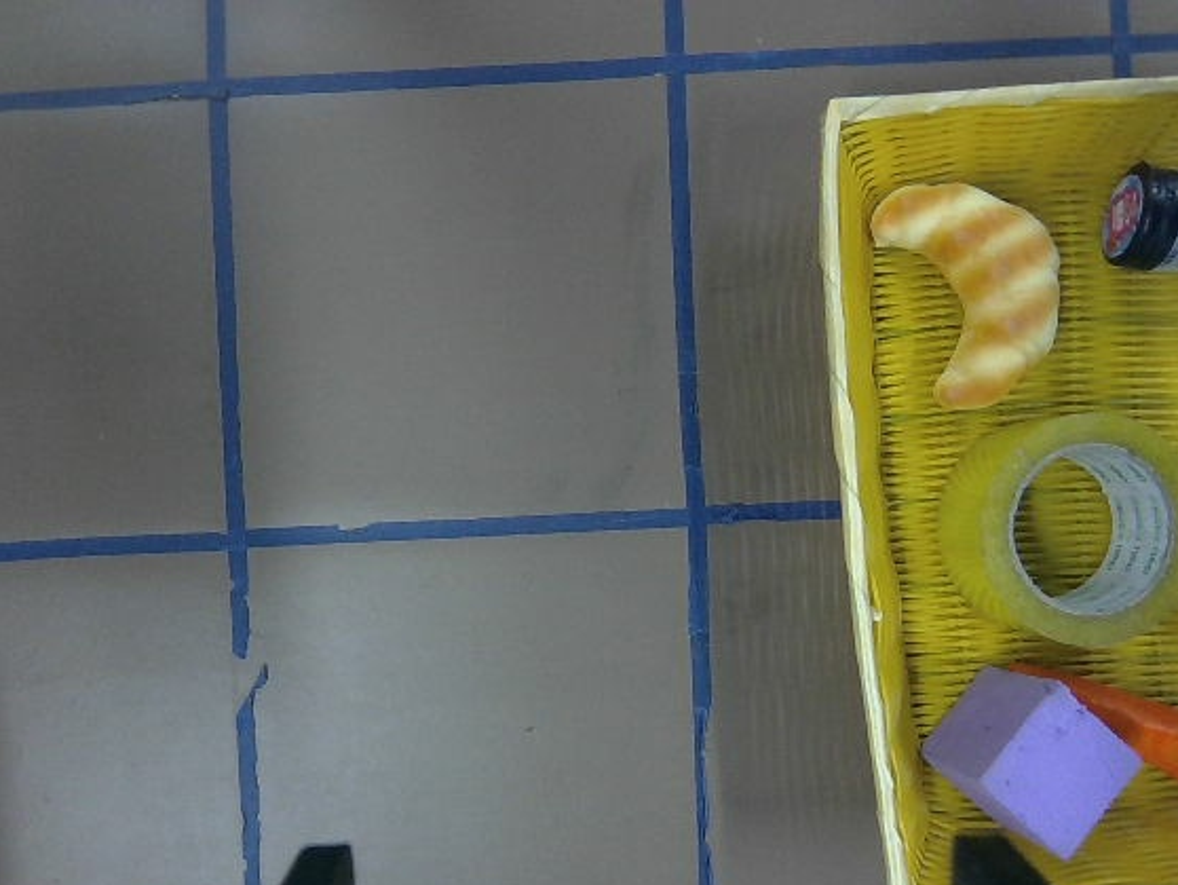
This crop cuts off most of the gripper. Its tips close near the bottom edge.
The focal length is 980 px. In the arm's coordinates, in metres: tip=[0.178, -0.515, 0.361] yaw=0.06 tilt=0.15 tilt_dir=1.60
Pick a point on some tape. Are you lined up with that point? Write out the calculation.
Tape: at (1141, 581)
Going straight down, the gripper lands at: (602, 648)
Offset right in the image: about 0.260 m
Offset up in the image: about 0.030 m
Image right, in the arm's axes = (cos(yaw), sin(yaw)) = (cos(0.06), sin(0.06)) = (0.998, 0.060)
Image up, in the arm's axes = (-sin(yaw), cos(yaw)) = (-0.060, 0.998)
Move = offset right * image right + offset up * image up = 0.260 * (0.998, 0.060) + 0.030 * (-0.060, 0.998) = (0.258, 0.046) m
Target = tip + move = (0.178, -0.515) + (0.258, 0.046) = (0.436, -0.469) m
Distance to move = sqrt(0.258^2 + 0.046^2) = 0.262 m
Lined up (within 0.02 m)? 0.262 >= 0.02, so no
